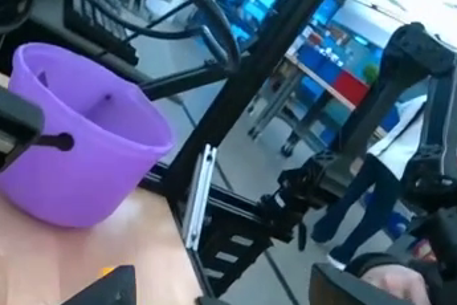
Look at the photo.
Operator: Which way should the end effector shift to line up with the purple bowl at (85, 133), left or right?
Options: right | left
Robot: left
